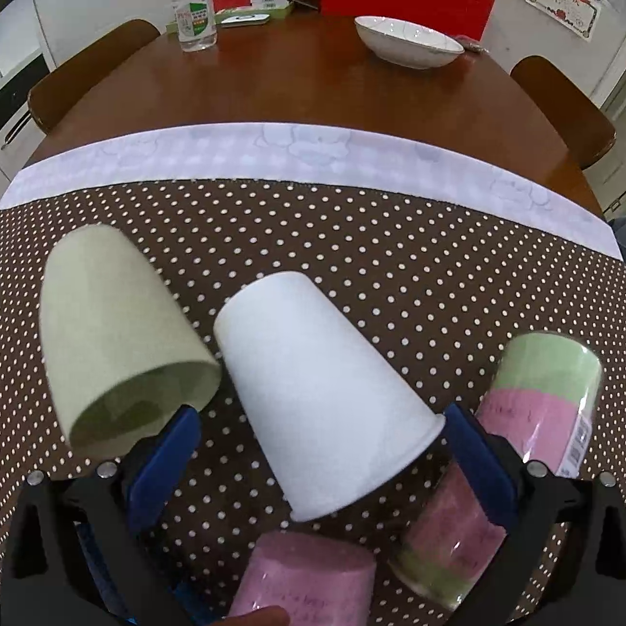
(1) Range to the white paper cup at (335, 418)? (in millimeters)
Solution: 91 mm.
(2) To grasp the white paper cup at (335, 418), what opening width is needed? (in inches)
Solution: 2.2 in.
